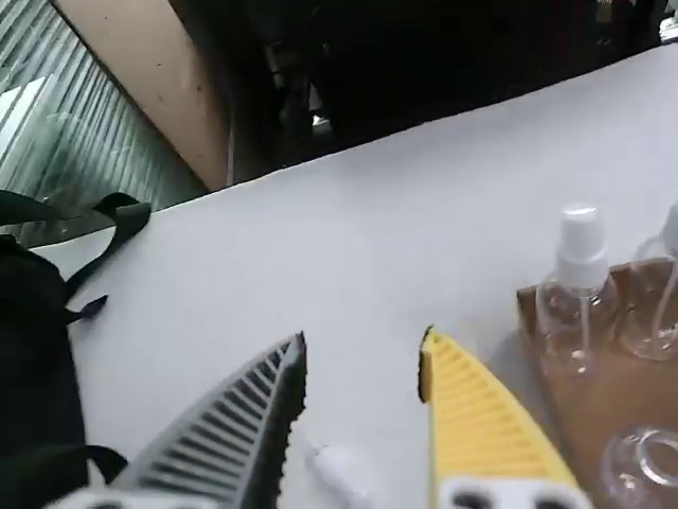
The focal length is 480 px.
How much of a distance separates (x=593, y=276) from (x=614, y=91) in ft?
0.870

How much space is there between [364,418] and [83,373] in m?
0.283

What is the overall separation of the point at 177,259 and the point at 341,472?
282mm

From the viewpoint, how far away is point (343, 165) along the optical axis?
0.495m

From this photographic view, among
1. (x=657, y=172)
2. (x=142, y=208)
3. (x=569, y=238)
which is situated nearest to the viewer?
(x=569, y=238)

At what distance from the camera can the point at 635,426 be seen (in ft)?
0.920

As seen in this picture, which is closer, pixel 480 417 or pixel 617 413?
pixel 480 417

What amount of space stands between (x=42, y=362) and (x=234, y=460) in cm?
44.0

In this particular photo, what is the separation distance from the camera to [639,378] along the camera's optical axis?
29.4 cm

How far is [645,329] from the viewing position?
0.305m

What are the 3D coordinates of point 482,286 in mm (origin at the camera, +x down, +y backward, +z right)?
(23, -363, 108)

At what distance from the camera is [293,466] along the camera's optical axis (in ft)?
1.104

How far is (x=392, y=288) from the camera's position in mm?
389

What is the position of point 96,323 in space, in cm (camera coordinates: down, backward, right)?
(6.8, -48.3, -24.5)

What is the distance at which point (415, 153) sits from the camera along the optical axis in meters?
0.469

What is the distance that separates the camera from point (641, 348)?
30.1 centimetres

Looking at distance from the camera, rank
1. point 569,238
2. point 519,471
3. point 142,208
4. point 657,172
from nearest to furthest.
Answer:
point 519,471 < point 569,238 < point 657,172 < point 142,208

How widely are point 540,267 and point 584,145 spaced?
127mm

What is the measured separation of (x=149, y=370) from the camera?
1.405 feet

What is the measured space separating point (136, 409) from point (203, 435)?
14.49 inches

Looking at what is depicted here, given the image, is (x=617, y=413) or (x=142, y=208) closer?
(x=617, y=413)

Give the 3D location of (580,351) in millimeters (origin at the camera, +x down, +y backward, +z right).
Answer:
(61, -310, 155)

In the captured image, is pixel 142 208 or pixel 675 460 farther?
pixel 142 208
